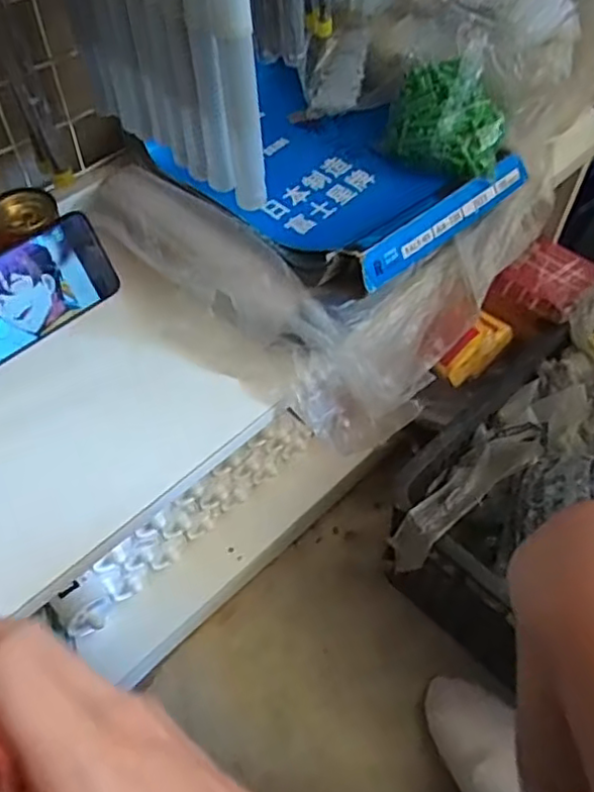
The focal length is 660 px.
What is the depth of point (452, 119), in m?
0.537
